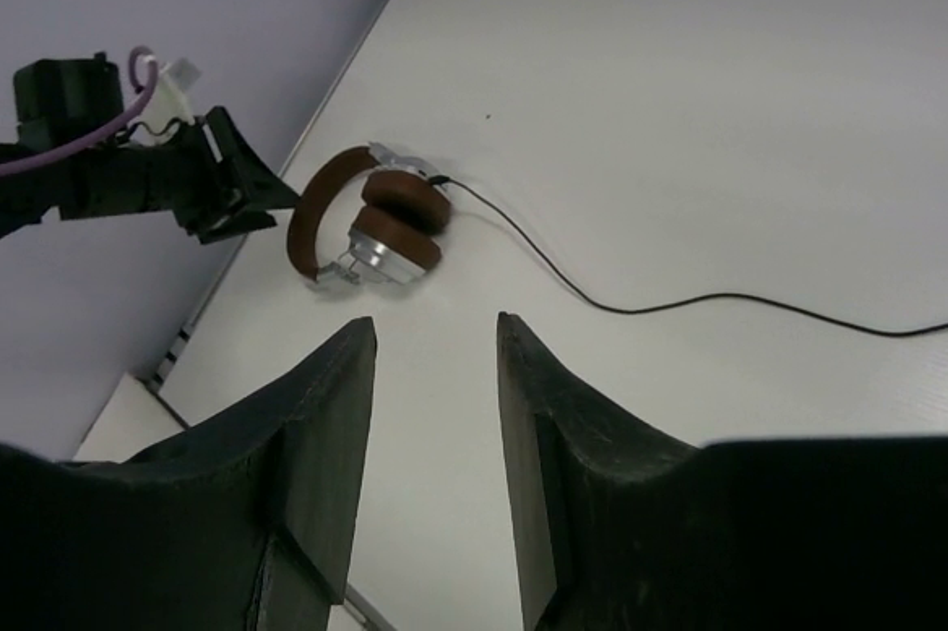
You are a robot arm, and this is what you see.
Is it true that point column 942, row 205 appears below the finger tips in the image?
no
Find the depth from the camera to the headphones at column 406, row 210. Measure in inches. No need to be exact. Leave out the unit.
22
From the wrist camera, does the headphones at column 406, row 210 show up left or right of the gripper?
left
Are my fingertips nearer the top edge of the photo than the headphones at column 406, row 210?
no
